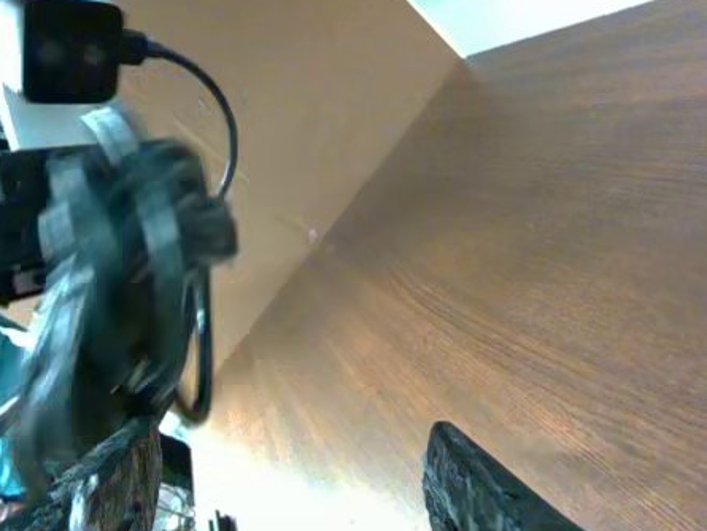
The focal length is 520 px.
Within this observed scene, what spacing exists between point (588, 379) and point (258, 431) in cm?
43.5

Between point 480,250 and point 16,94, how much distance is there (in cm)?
44.1

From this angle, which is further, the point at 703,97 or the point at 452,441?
the point at 703,97

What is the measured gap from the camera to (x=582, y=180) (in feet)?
1.621

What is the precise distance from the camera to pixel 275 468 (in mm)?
581

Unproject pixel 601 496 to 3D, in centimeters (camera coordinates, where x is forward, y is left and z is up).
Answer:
(31.0, -14.0, -13.2)

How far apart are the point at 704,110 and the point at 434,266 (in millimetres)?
274

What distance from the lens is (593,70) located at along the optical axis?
595 millimetres

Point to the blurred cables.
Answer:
(112, 280)

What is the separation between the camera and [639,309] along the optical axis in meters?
0.369

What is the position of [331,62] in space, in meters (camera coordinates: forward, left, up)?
(0.862, 0.039, 0.340)

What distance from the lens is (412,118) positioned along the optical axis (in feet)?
3.055

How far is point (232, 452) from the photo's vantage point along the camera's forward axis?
68.4cm

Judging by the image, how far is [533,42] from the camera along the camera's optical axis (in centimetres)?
75.8

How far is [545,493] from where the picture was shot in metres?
0.335

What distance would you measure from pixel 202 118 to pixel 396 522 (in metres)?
0.657

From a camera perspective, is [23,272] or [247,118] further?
[247,118]

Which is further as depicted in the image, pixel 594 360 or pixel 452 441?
pixel 594 360
